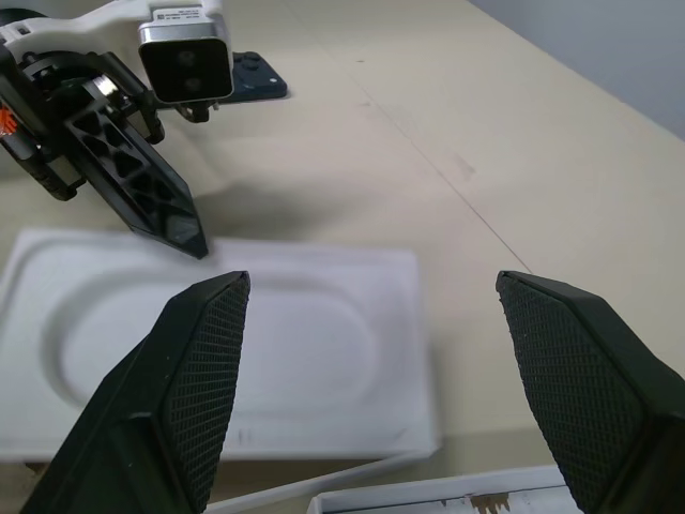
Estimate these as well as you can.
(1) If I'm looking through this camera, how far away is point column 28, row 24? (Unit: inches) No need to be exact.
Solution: 7in.
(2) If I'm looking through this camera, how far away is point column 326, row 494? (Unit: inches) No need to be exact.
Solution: 6in.
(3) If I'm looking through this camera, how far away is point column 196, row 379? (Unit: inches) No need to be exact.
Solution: 3in.
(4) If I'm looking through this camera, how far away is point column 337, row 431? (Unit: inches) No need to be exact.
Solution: 7in.
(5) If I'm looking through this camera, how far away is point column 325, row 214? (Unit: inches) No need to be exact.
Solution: 11in.
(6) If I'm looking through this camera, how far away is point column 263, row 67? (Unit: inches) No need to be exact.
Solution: 16in.
